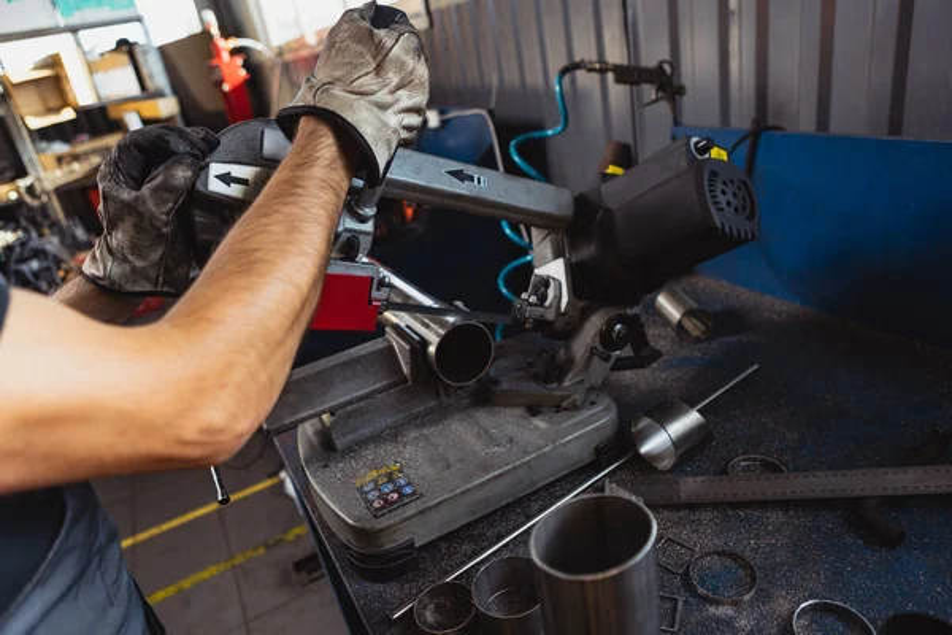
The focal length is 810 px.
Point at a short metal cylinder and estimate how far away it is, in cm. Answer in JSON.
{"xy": [441, 335], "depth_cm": 89.4}
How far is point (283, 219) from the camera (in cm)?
62.1
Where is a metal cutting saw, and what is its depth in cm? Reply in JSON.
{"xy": [446, 362], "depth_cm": 90.7}
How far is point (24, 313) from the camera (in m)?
0.501
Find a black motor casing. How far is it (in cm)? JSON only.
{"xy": [659, 223], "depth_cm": 81.7}
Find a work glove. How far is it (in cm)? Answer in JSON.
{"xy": [148, 211], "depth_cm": 75.4}
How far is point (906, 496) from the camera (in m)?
0.778
